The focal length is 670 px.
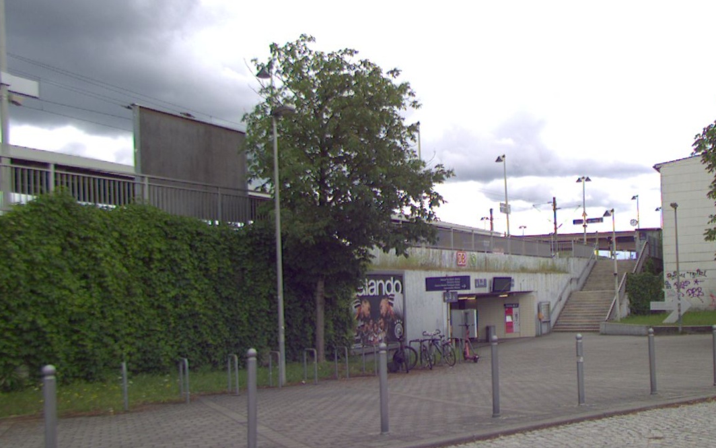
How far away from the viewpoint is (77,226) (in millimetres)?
14996

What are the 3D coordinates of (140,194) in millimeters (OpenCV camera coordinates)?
(-5374, -673, 17581)

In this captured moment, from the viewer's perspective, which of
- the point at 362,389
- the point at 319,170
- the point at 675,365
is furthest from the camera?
the point at 319,170

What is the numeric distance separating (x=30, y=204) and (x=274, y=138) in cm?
514

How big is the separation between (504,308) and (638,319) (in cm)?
722

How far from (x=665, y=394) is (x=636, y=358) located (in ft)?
36.4

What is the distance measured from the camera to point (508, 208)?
40805 millimetres

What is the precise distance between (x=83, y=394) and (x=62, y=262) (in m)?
2.81

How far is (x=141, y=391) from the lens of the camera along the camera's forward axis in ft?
44.6

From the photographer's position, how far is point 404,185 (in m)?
16.9

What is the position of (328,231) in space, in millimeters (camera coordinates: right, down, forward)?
(-768, 218, 18523)

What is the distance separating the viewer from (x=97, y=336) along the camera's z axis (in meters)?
14.9

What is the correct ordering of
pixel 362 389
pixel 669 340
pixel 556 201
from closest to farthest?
pixel 362 389 → pixel 669 340 → pixel 556 201

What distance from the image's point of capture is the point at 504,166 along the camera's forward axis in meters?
41.1

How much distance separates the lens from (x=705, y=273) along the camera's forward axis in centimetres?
3687

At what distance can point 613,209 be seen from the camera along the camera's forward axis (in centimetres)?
3587

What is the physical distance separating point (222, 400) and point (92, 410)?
2119mm

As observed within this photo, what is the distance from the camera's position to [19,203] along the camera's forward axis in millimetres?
14505

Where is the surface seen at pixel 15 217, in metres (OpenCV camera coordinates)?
(-6.69, -0.07, 14.04)

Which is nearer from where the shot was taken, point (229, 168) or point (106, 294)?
point (106, 294)

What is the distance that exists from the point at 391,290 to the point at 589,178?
28.8 metres

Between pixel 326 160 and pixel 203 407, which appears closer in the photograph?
pixel 203 407

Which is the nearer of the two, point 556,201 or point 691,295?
point 691,295
